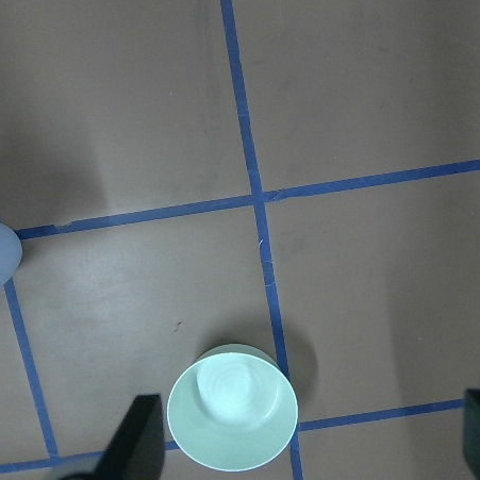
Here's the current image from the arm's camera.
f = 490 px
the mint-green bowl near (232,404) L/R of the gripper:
left
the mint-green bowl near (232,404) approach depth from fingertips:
32 cm
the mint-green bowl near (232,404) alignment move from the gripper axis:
left 6 cm, then down 16 cm
